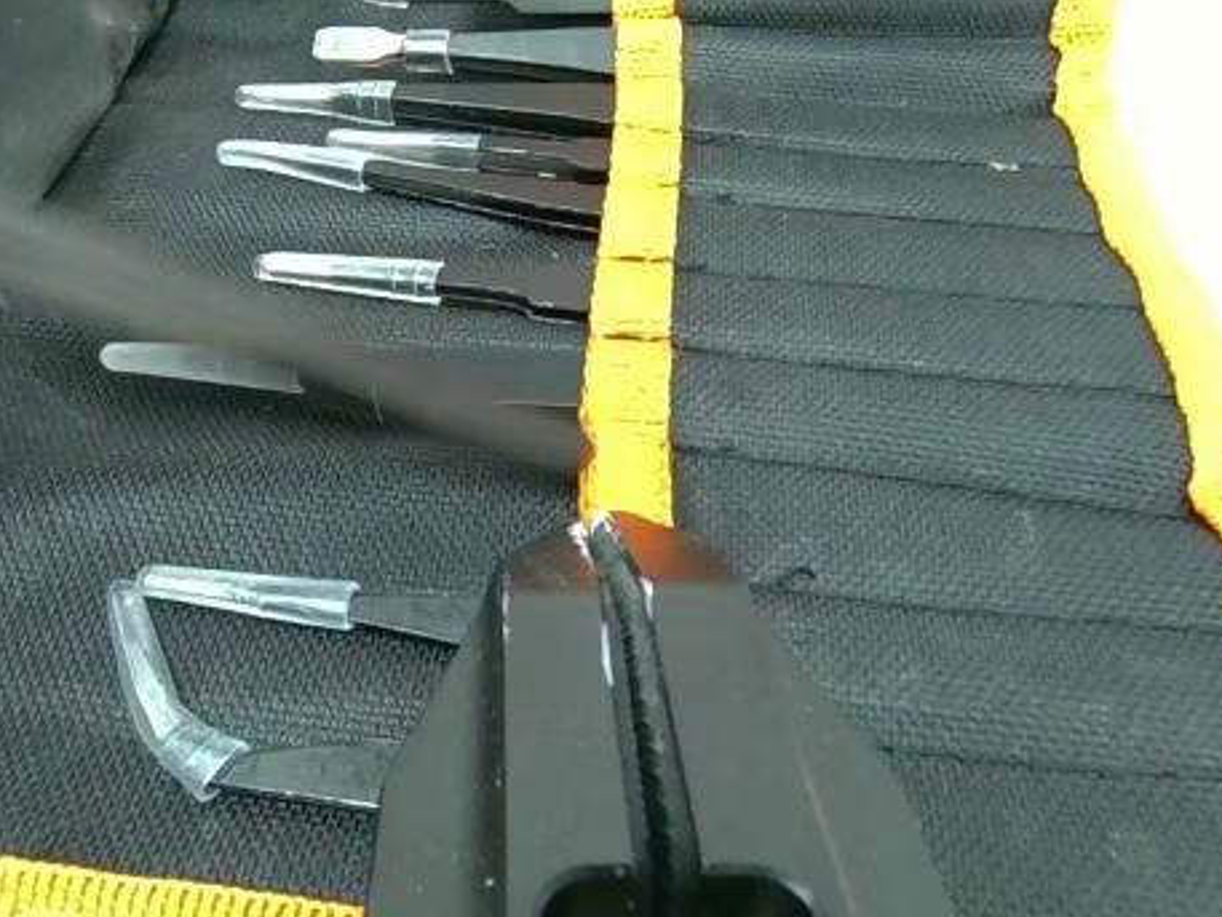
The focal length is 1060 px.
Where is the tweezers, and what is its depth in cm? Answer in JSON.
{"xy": [549, 290], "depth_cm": 13.8}
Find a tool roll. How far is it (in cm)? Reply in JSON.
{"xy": [875, 367], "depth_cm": 12.5}
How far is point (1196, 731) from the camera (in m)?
0.095
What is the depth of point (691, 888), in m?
0.058
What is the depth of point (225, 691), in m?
0.105
